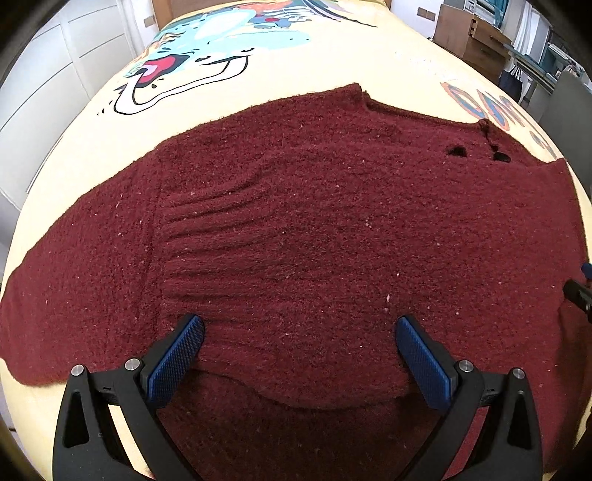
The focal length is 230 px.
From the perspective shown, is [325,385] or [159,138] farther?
[159,138]

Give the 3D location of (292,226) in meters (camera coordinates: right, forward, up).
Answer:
(-0.003, 0.118, 0.012)

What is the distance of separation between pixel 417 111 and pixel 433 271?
5.52 inches

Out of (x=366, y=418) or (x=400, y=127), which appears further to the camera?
(x=400, y=127)

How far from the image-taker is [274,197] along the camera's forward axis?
0.400 feet

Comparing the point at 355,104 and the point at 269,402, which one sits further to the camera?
the point at 355,104

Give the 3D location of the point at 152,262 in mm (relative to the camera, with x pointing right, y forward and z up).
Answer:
(-91, 120, -8)

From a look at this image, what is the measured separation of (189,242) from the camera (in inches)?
4.72

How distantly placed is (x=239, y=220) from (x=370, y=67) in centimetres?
24.7

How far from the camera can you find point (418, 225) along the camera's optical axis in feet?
0.380

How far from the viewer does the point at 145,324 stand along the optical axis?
0.110m

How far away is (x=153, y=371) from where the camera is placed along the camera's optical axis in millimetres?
63

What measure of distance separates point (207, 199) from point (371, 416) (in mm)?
156

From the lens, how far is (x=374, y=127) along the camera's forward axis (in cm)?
13.6

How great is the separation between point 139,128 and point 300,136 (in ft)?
0.538

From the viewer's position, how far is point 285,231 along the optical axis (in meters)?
0.118

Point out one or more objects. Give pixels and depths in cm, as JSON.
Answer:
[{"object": "yellow cartoon-printed bedspread", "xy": [332, 62], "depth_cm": 20.0}, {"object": "fuzzy dark red knitted sweater", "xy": [314, 229], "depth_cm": 11.8}]

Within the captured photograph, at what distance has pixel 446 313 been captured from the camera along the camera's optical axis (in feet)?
0.341
